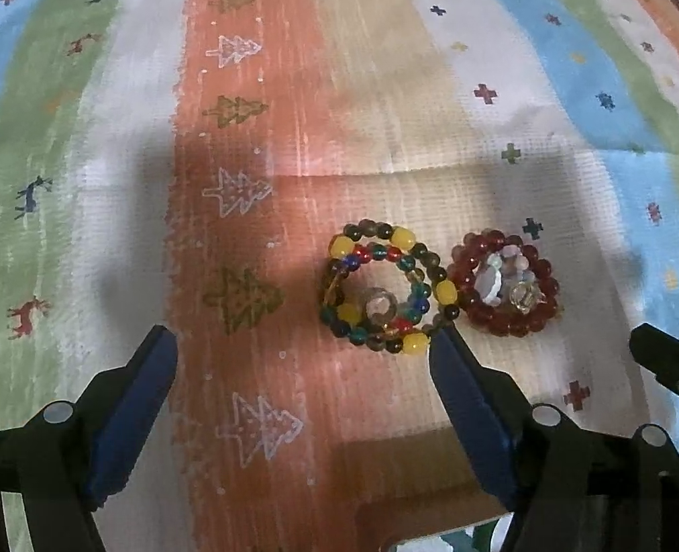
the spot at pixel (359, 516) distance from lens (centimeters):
18.9
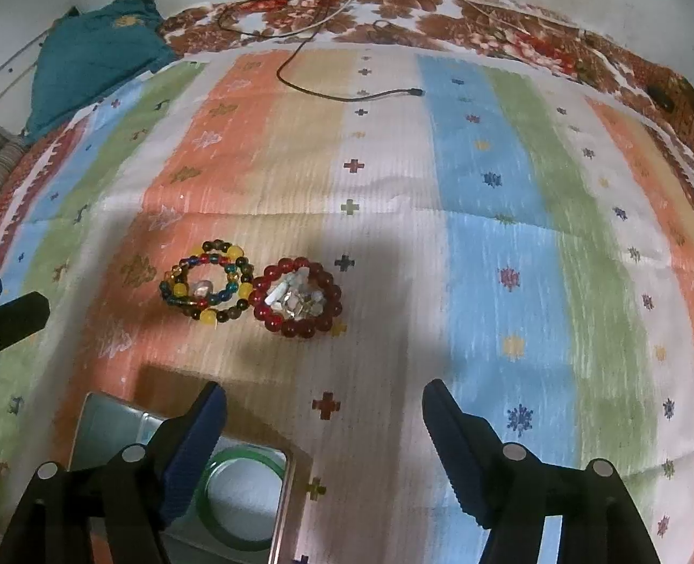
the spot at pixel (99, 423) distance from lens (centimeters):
15.4
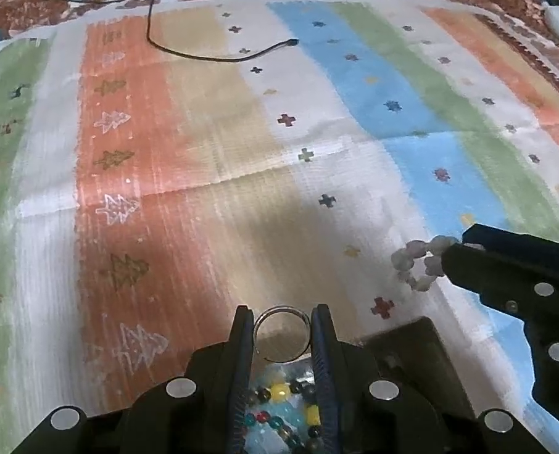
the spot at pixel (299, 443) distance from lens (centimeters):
22.6
